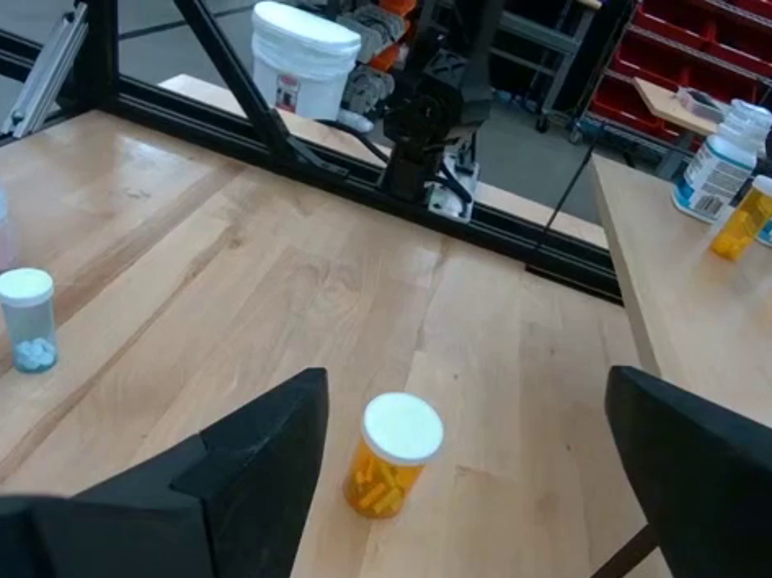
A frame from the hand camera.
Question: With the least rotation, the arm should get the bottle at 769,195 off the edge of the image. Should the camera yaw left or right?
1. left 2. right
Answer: 1. left

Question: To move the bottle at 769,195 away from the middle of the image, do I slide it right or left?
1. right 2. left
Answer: 1. right

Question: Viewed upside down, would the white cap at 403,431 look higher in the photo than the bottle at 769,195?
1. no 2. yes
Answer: 2. yes

